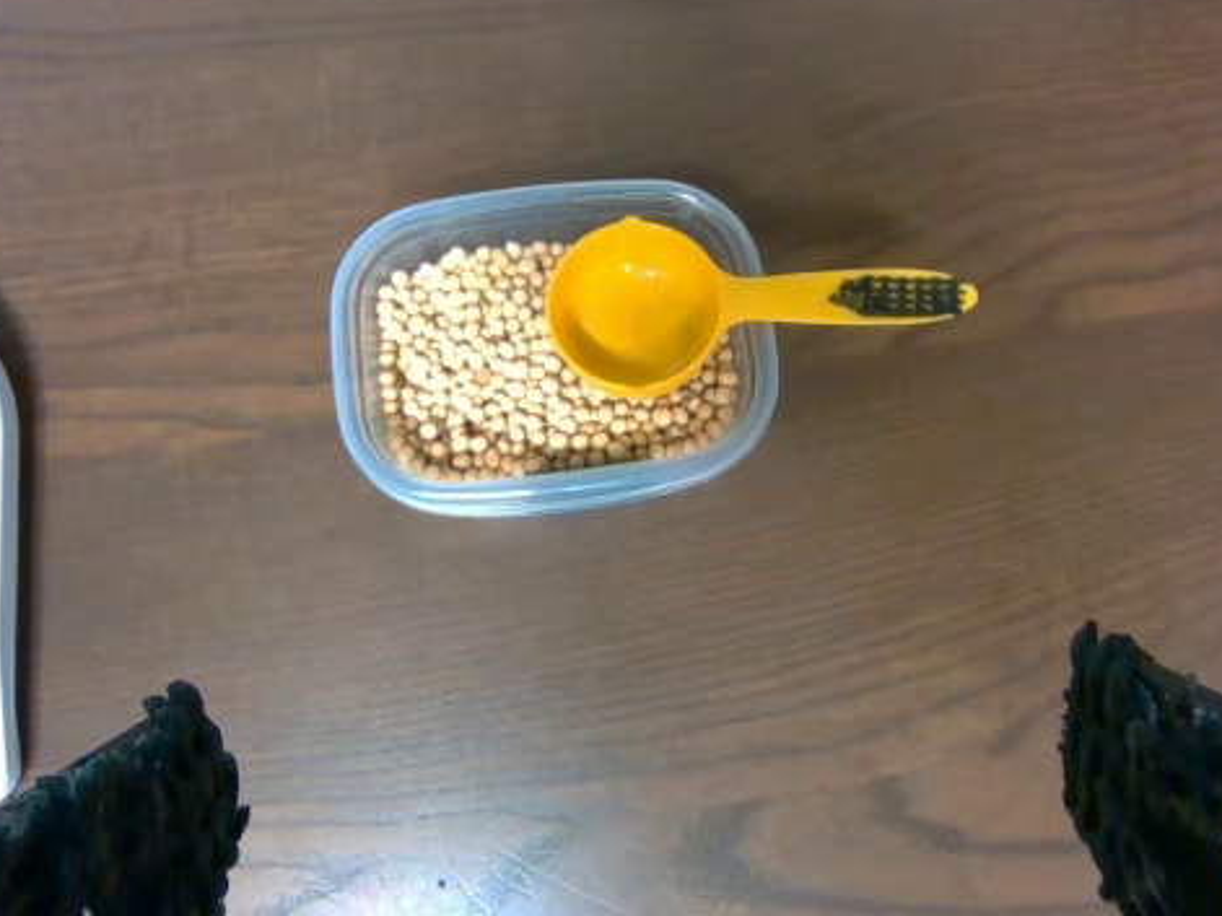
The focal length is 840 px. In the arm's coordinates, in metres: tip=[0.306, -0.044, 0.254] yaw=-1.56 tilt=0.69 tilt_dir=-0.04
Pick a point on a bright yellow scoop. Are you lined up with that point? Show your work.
Bright yellow scoop: at (644, 304)
Spot straight below the gripper: (590, 692)
Offset right in the picture ≈ 0.018 m
Offset up in the picture ≈ 0.143 m
Picture right, in the arm's axes = (cos(yaw), sin(yaw)) = (cos(-1.56), sin(-1.56)) = (0.011, -1.000)
Picture up, in the arm's axes = (-sin(yaw), cos(yaw)) = (1.000, 0.011)
Move = offset right × picture right + offset up × picture up = 0.018 × (0.011, -1.000) + 0.143 × (1.000, 0.011) = (0.143, -0.016) m
New position = tip + move = (0.306, -0.044) + (0.143, -0.016) = (0.449, -0.060) m
Length of the move = √(0.143² + (-0.016)²) = 0.144 m
Lined up (within 0.02 m)? 0.144 ≥ 0.02, so no
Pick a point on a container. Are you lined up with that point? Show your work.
Container: at (530, 214)
Spot straight below the gripper: (590, 692)
Offset right in the picture ≈ -0.027 m
Offset up in the picture ≈ 0.175 m
Picture right, in the arm's axes = (cos(yaw), sin(yaw)) = (cos(-1.56), sin(-1.56)) = (0.011, -1.000)
Picture up, in the arm's axes = (-sin(yaw), cos(yaw)) = (1.000, 0.011)
Move = offset right × picture right + offset up × picture up = -0.027 × (0.011, -1.000) + 0.175 × (1.000, 0.011) = (0.175, 0.029) m
New position = tip + move = (0.306, -0.044) + (0.175, 0.029) = (0.481, -0.015) m
Length of the move = √(0.175² + 0.029²) = 0.177 m
Lined up (within 0.02 m)? 0.177 ≥ 0.02, so no
